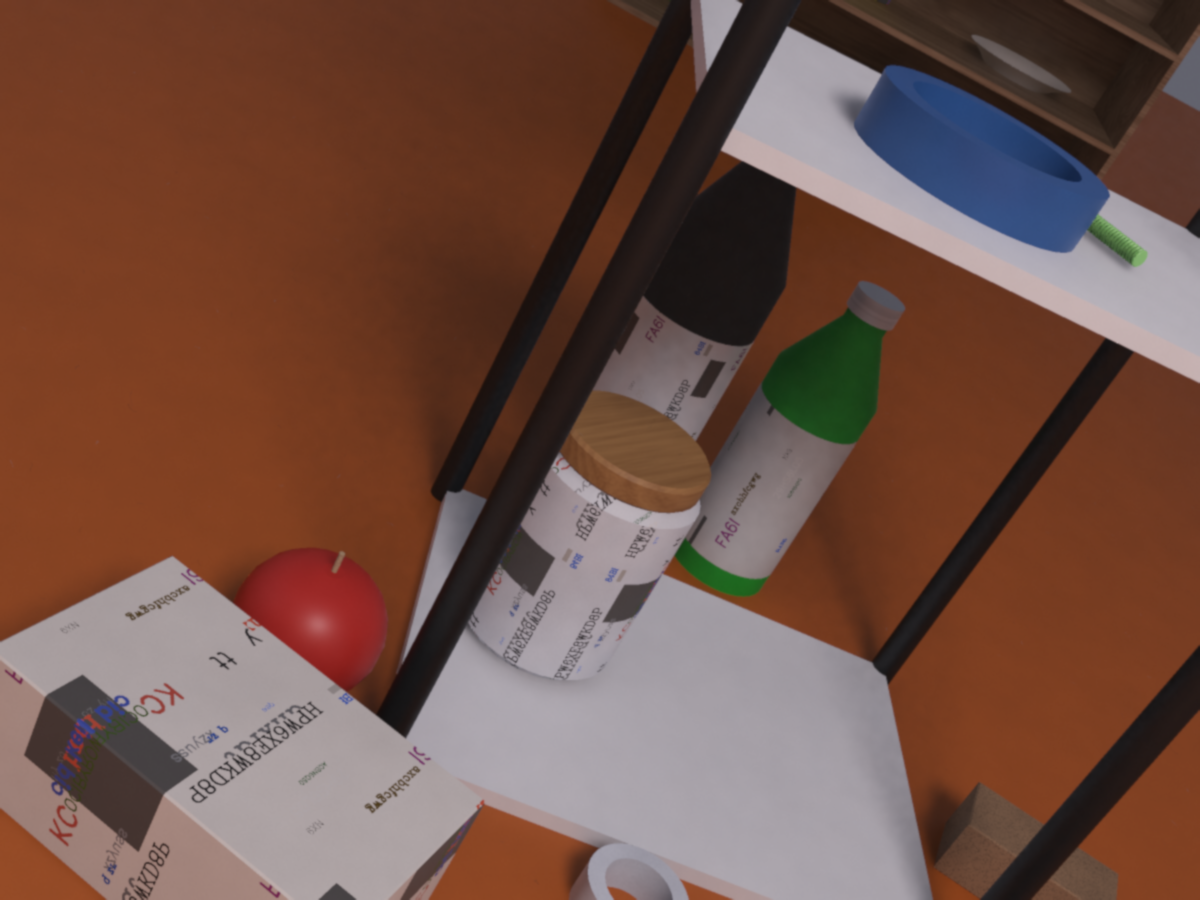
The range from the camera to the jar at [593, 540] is 664 mm.
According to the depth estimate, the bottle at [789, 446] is 824 mm from the camera.
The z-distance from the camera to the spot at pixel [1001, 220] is 532 mm.
